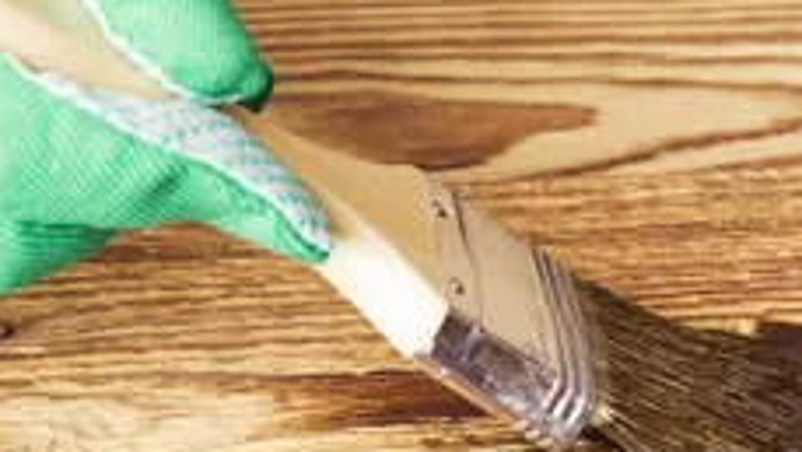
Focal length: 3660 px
Please report the distance between the lens and the metal ferrule. Measure in centimetres. Digits only.
60.8

How big is the metal ferrule along its longest side (centimetres)? Digits only.
5.0

How far is the brush bristle from me, looking through this camera (centimetres)? Digits only.
64.2

Tell me how far it is between the metal ferrule located at (509, 327) and the brush bristle located at (698, 415). Measure in centimetres. Digits only.
4.8

What's the depth to the wooden brush handle (centimetres)? Digits only.
56.8

